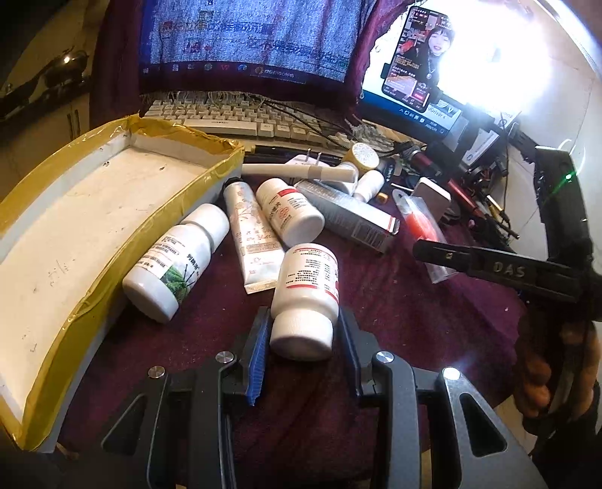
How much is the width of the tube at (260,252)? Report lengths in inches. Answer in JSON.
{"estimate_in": 1.1}
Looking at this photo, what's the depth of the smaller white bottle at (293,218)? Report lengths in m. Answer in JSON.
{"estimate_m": 0.157}
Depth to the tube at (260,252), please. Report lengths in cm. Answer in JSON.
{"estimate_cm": 15.5}
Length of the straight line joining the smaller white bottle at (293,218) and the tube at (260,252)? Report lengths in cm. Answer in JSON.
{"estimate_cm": 3.2}
